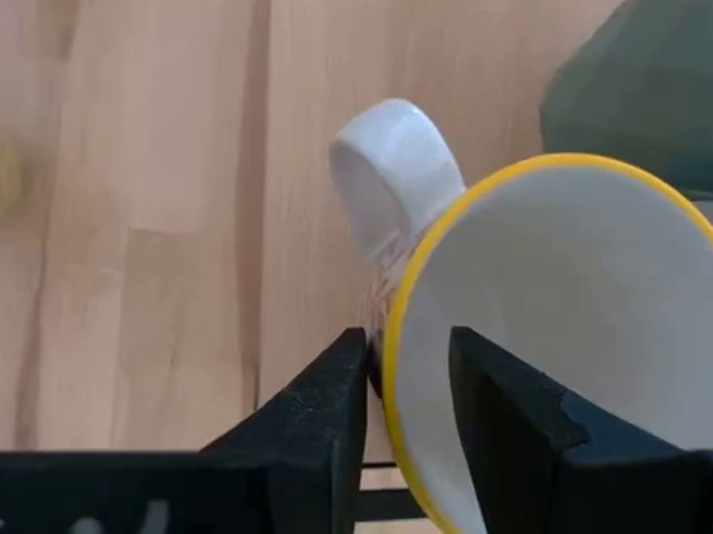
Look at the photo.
Measured only along the gripper's pointing direction, how far away from the fingertips is the green mug? (in cm)
4.8
What's the distance to the white handle from the camera position? (in cm)
11.0
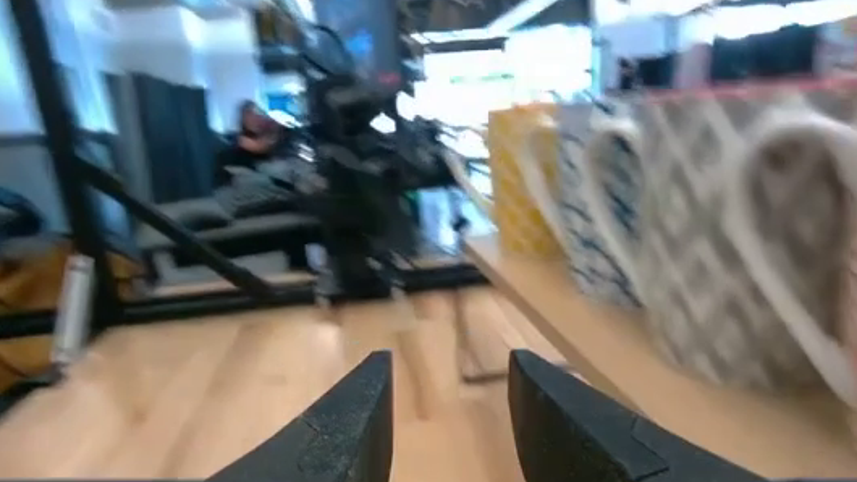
Measured only along the gripper's pointing direction, how far away from the fingertips is the handle seen at 783,125? (in cm)
5.3
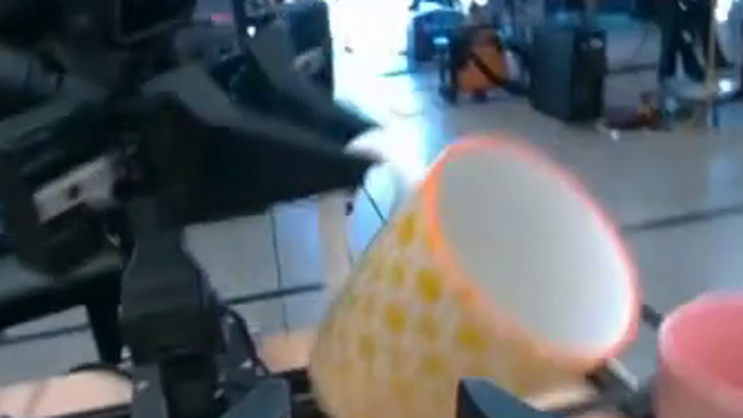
Measured only along the gripper's pointing direction, how far away from the fingertips is the yellow-patterned mug? (in cm)
10.4
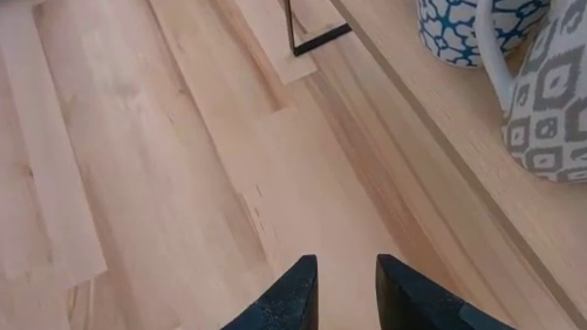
Measured only along the gripper's pointing direction, how far away from the fingertips is the handle seen at 503,82? (in cm)
10.4
